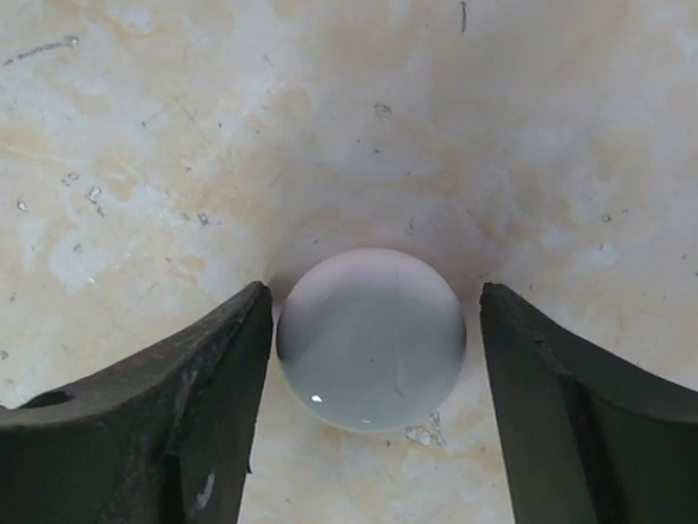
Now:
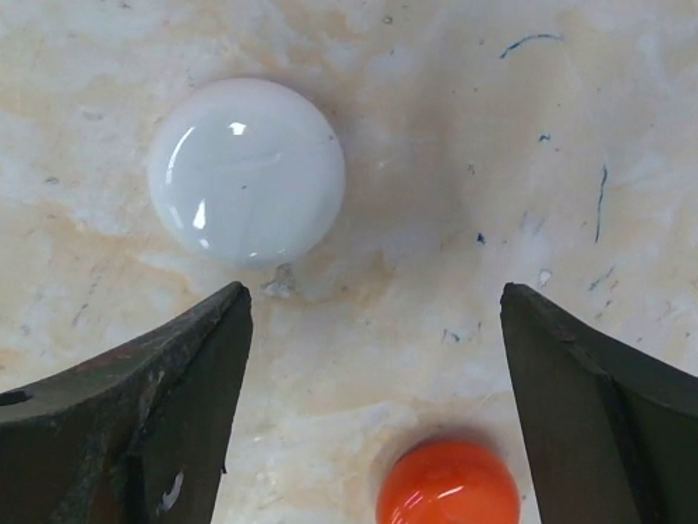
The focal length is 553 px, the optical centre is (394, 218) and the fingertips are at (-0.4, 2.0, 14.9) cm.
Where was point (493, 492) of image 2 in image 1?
out of view
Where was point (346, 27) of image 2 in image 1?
[567, 215]
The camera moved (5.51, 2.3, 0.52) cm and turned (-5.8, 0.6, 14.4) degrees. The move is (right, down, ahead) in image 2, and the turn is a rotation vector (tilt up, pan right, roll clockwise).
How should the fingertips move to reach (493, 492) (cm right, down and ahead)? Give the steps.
Match in image 1: out of view, so can't triangulate
Depth ≈ 17.7 cm
Right of the camera = (x − centre x) × depth / focal length = (493 − 394) × 17.7 / 553 = 3.2 cm
Down from the camera = (y − centre y) × depth / focal length = (492 − 218) × 17.7 / 553 = 8.8 cm
Offset = (right, down, depth) − fingertips = (3.2, 8.8, 17.7) − (-0.4, 2.0, 14.9) = (3.6, 6.8, 2.8) cm
Is that point where the fingertips would close? no
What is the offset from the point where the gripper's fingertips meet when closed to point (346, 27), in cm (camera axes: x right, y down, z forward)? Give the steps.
Match in image 1: (567, 215)
Lens distortion: small
With the camera's turn undone = (567, 215) rotated by (5.8, -0.6, -14.4) degrees = (549, 117)
Disparity in x = 549 − 346 = 203 px
Pixels from centre = 549 − 394 = 155 px
Depth = (focal length × move right − pixels from centre × move ahead) / disparity = (553 × 5.51 − 155 × 0.52) / 203 = (3047.03 − 80.6) / 203 = 2966.43 / 203 = 14.6 cm
Right of the camera = (x − centre x) × depth / focal length = (346 − 394) × 14.6 / 553 = -1.3 cm
Down from the camera = (y − centre y) × depth / focal length = (27 − 218) × 14.6 / 553 = -5.0 cm
Offset = (right, down, depth) − fingertips = (-1.3, -5.0, 14.6) − (-0.4, 2.0, 14.9) = (-0.9, -7.0, -0.3) cm
Is that point where the fingertips would close? no
